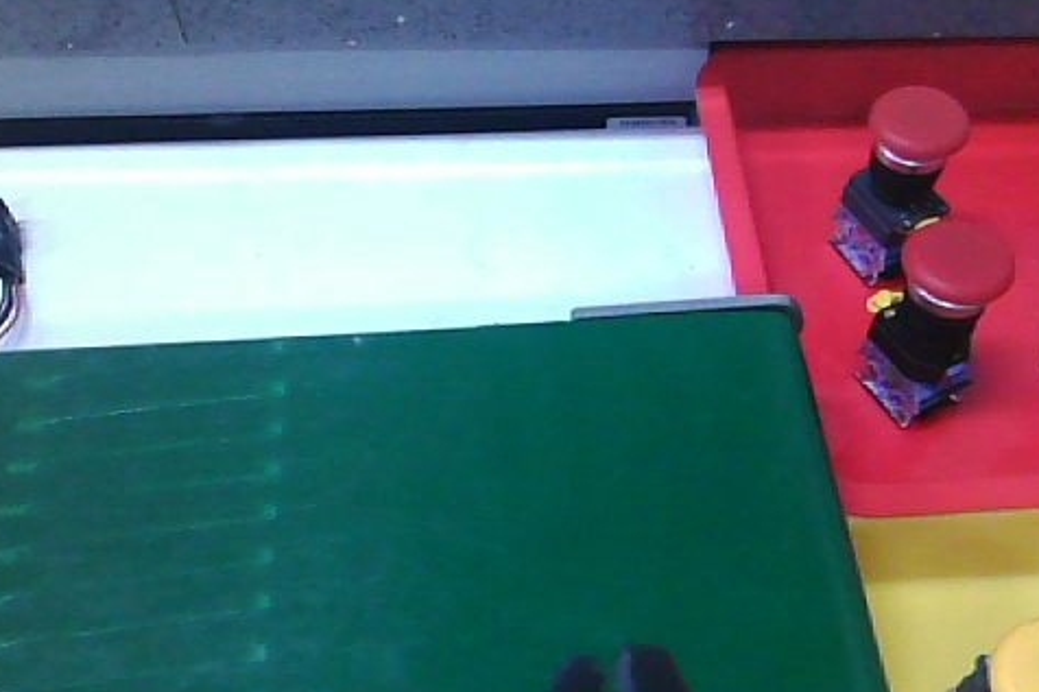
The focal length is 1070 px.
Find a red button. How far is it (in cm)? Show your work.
Pixel: (915, 121)
Edges: (869, 124), (968, 124)
Size in the image = 968 − 869 = 99 px
True size ≈ 3.6 cm
Depth = focal length × true size / size in the image = 1070 × 3.6 / 99 = 38.9 cm
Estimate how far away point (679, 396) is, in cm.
34.5
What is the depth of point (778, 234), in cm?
48.2
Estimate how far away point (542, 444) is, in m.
0.33
